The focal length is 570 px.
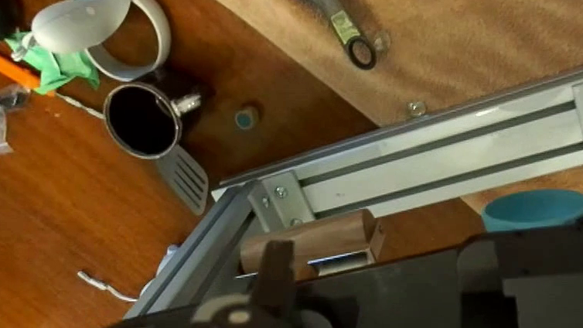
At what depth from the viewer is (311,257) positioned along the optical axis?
1.475 feet

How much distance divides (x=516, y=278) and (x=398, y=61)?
31.9 cm

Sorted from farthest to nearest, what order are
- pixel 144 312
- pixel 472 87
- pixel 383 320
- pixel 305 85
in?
pixel 305 85 → pixel 472 87 → pixel 144 312 → pixel 383 320

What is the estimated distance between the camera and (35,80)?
65.1 cm

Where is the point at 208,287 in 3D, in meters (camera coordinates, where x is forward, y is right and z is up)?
(0.449, -0.065, -0.098)

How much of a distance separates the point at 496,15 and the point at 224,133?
0.993 feet

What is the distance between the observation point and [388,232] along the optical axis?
630 mm

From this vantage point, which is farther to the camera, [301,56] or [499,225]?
[301,56]

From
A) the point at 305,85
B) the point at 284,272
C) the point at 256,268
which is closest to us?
the point at 284,272

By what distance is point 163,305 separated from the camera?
1.347 ft

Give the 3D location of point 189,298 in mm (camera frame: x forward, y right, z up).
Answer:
(427, -76, -101)

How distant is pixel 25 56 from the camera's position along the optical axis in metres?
0.61

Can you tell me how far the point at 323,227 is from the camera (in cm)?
46.0

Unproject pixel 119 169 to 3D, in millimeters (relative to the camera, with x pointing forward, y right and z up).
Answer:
(687, -201, -7)

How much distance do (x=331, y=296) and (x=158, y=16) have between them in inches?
13.81

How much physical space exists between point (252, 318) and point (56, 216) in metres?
0.69

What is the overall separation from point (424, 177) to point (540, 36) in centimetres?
16.4

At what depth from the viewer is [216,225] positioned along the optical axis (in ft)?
1.72

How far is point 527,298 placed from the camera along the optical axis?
26.6 centimetres

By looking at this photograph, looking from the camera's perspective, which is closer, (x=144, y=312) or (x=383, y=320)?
(x=383, y=320)

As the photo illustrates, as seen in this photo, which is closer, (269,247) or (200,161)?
(269,247)

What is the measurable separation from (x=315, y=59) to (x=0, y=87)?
373 mm

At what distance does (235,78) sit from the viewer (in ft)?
1.98
